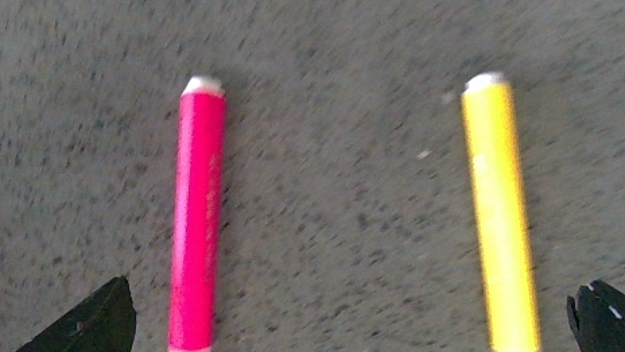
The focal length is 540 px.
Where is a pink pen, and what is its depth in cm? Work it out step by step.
Position in the image: (201, 104)
Endpoints: (173, 265), (216, 267)
Apparent span = √((216 - 173)² + (267 - 265)²) = 43 px
True span ≈ 1.5 cm
Distance = focal length × true span / apparent span = 540 × 1.5 / 43 = 18.8 cm
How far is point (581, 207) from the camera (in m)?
0.198
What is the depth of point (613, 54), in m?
0.204
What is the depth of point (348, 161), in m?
0.204
